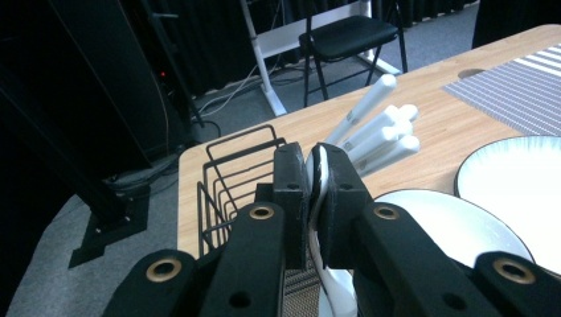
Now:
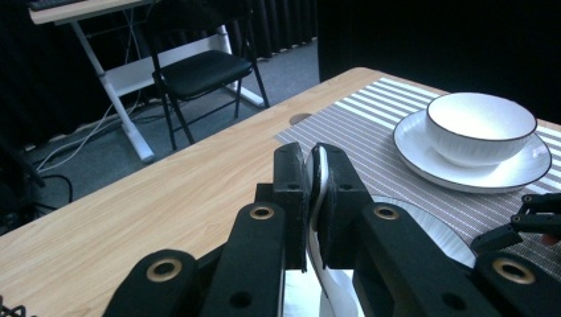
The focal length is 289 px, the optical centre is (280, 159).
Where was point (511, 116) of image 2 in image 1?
out of view
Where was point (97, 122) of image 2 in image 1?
[241, 81]
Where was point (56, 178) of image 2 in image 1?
[209, 124]
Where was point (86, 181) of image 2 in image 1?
[231, 128]
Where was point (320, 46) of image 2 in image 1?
[481, 11]
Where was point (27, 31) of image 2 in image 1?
[204, 0]
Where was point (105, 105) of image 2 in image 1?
[250, 65]
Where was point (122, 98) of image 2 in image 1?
[265, 60]
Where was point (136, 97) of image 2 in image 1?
[276, 61]
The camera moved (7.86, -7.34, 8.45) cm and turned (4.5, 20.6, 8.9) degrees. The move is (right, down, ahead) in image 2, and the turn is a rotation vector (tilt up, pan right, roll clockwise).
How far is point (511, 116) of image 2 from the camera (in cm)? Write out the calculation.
Same point in image 1: out of view, so can't triangulate
Depth ~ 35.7 cm
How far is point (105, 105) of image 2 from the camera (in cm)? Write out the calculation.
Same point in image 1: (250, 65)
Lens distortion: small
Without the rotation = (250, 65) rotated by (-4.5, -20.6, -8.9) degrees = (124, 95)
Disparity in x = 124 - 105 = 19 px
Pixels from centre = 124 - 280 = -156 px
Depth = (focal length * move right - pixels from centre * move ahead) / disparity = (289 * 7.86 - (-156) * 8.45) / 19 = (2271.54 - (-1318.2)) / 19 = 3589.74 / 19 = 188.9 cm
